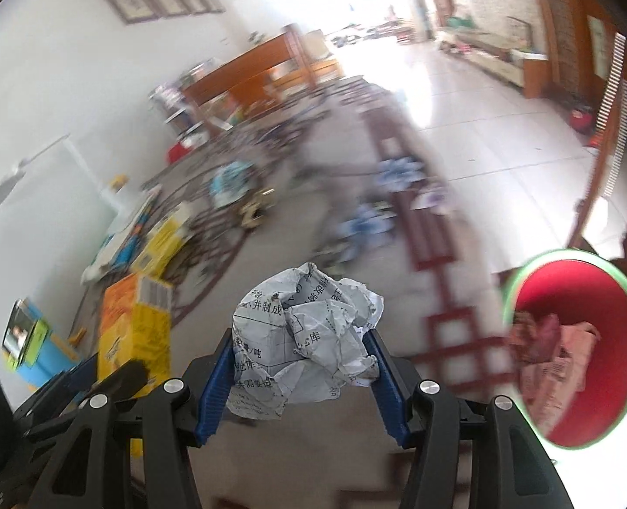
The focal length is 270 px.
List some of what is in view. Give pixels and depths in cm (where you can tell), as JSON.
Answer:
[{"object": "crumpled paper ball", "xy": [307, 337], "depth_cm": 9.5}, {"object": "red bin", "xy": [574, 346]}]

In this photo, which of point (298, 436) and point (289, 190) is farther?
point (289, 190)

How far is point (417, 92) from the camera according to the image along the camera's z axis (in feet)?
6.479

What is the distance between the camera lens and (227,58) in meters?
1.872

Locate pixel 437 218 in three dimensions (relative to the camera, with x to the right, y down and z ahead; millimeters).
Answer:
(121, -36, 241)

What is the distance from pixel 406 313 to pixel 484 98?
7.719 feet

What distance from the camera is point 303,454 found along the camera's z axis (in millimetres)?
160

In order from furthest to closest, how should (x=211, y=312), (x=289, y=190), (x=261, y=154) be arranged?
(x=261, y=154) → (x=289, y=190) → (x=211, y=312)

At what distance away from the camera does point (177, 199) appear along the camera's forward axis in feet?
1.838

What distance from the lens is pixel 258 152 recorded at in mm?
505

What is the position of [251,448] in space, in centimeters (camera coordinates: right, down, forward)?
(-5.0, 16.3, 17.7)

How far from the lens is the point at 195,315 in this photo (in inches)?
11.80

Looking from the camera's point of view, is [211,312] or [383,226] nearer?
[383,226]

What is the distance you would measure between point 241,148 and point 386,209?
16.80 inches

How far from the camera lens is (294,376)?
93mm

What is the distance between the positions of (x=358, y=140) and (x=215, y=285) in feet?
0.968

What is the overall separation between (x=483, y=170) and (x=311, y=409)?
1471mm

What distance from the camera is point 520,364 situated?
140 mm
